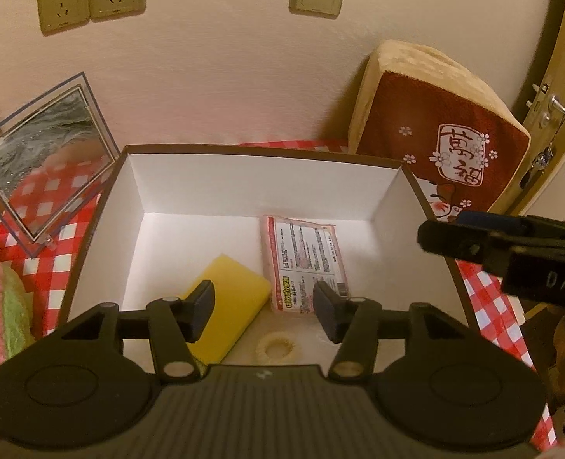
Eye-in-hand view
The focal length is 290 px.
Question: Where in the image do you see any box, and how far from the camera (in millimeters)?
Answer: column 117, row 217, 275mm

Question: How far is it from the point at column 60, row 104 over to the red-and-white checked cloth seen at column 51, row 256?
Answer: About 211mm.

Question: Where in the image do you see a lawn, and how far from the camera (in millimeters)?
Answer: Lawn not visible.

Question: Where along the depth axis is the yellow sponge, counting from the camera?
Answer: About 286mm.

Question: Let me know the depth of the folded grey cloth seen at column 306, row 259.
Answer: Not in view.

